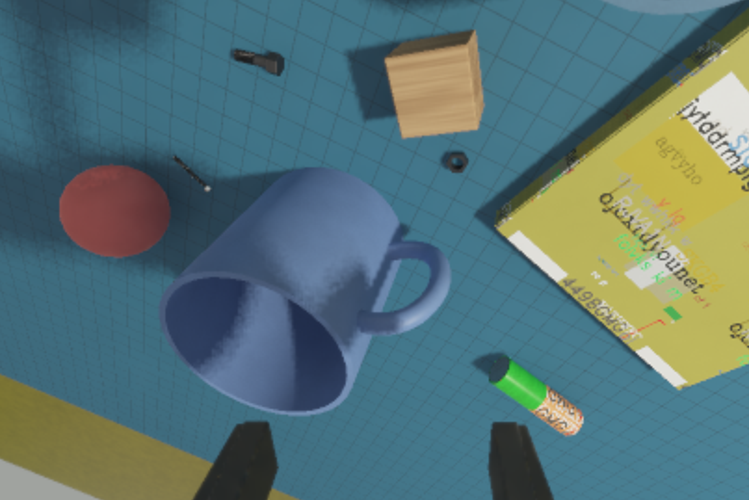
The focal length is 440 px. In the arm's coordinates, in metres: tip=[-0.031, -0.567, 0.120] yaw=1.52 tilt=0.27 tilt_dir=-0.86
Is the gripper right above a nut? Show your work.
Nut: at (458, 168)
Going straight down, the gripper lands at: (452, 199)
Offset right in the image: about 0.003 m
Offset up in the image: about 0.020 m
Image right, in the arm's axes = (cos(yaw), sin(yaw)) = (cos(1.52), sin(1.52)) = (0.051, 0.999)
Image up, in the arm's axes = (-sin(yaw), cos(yaw)) = (-0.999, 0.051)
Move = offset right * image right + offset up * image up = 0.003 * (0.051, 0.999) + 0.020 * (-0.999, 0.051) = (-0.020, 0.004) m
New position = tip + move = (-0.031, -0.567) + (-0.020, 0.004) = (-0.051, -0.563) m
Distance to move = sqrt((-0.020)^2 + 0.004^2) = 0.02040 m
Lined up (within 0.02 m)? 0.02040 >= 0.02, so no
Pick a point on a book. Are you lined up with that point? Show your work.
Book: at (738, 181)
Going straight down, the gripper lands at: (452, 199)
Offset right in the image: about 0.125 m
Offset up in the image: about 0.030 m
Image right, in the arm's axes = (cos(yaw), sin(yaw)) = (cos(1.52), sin(1.52)) = (0.051, 0.999)
Image up, in the arm's axes = (-sin(yaw), cos(yaw)) = (-0.999, 0.051)
Move = offset right * image right + offset up * image up = 0.125 * (0.051, 0.999) + 0.030 * (-0.999, 0.051) = (-0.024, 0.126) m
New position = tip + move = (-0.031, -0.567) + (-0.024, 0.126) = (-0.055, -0.441) m
Distance to move = sqrt((-0.024)^2 + 0.126^2) = 0.128 m
Lined up (within 0.02 m)? 0.128 >= 0.02, so no
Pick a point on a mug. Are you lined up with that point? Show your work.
Mug: at (313, 263)
Going straight down, the gripper lands at: (452, 199)
Offset right in the image: about -0.048 m
Offset up in the image: about 0.006 m, ignoring height (the point only appears below the landing spot because of the viewpoint)
Image right, in the arm's axes = (cos(yaw), sin(yaw)) = (cos(1.52), sin(1.52)) = (0.051, 0.999)
Image up, in the arm's axes = (-sin(yaw), cos(yaw)) = (-0.999, 0.051)
Move = offset right * image right + offset up * image up = -0.048 * (0.051, 0.999) + 0.006 * (-0.999, 0.051) = (-0.008, -0.048) m
New position = tip + move = (-0.031, -0.567) + (-0.008, -0.048) = (-0.039, -0.615) m
Distance to move = sqrt((-0.008)^2 + (-0.048)^2) = 0.049 m
Lined up (within 0.02 m)? 0.049 >= 0.02, so no
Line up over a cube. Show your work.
Cube: at (435, 84)
Going straight down, the gripper lands at: (452, 199)
Offset right in the image: about -0.005 m
Offset up in the image: about 0.070 m
Image right, in the arm's axes = (cos(yaw), sin(yaw)) = (cos(1.52), sin(1.52)) = (0.051, 0.999)
Image up, in the arm's axes = (-sin(yaw), cos(yaw)) = (-0.999, 0.051)
Move = offset right * image right + offset up * image up = -0.005 * (0.051, 0.999) + 0.070 * (-0.999, 0.051) = (-0.070, -0.001) m
New position = tip + move = (-0.031, -0.567) + (-0.070, -0.001) = (-0.101, -0.568) m
Distance to move = sqrt((-0.070)^2 + (-0.001)^2) = 0.070 m
Lined up before moving (within 0.02 m)? 0.070 >= 0.02, so no
